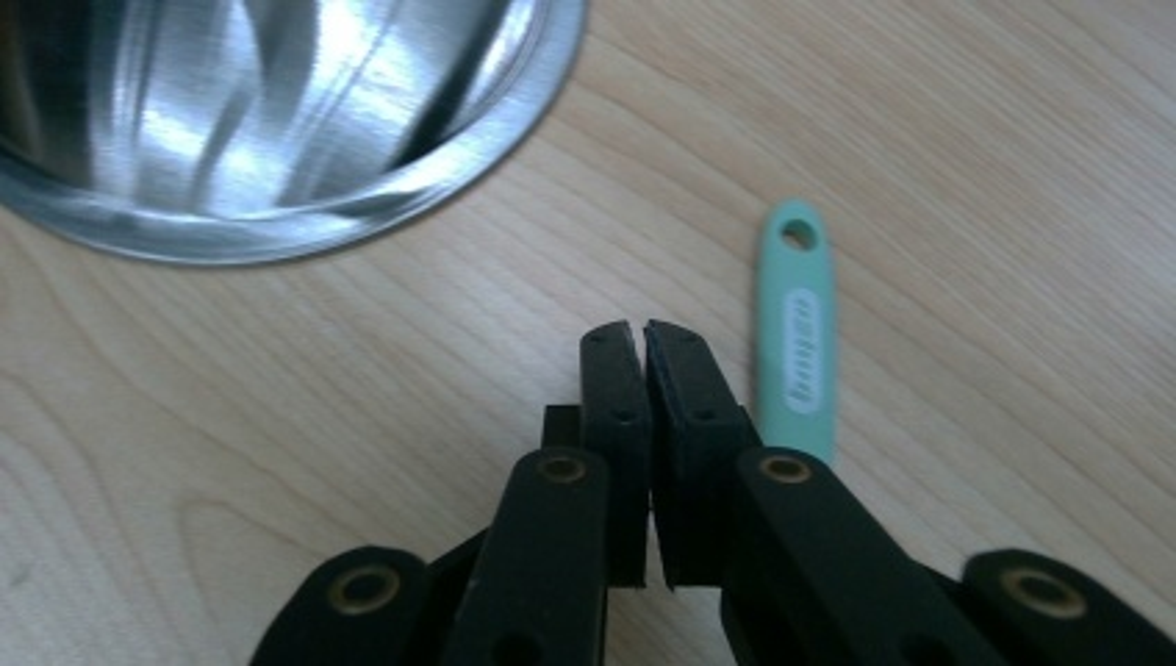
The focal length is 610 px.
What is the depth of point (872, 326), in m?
0.123
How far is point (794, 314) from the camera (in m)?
0.116
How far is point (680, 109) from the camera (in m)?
0.135
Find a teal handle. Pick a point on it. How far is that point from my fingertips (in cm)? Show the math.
Where the fingertips would meet: at (634, 367), depth ~ 11.2 cm
Teal handle: at (797, 306), depth ~ 11.7 cm
Forward = object depth - fingertip depth = 11.7 - 11.2 = 0.5 cm
Right of the fingertips ~ 3.2 cm
Down from the fingertips ~ -1.2 cm
Total distance = sqrt(forward**2 + right**2 + down**2) = sqrt(0.5**2 + 3.2**2 + (-1.2)**2) = 3.5 cm
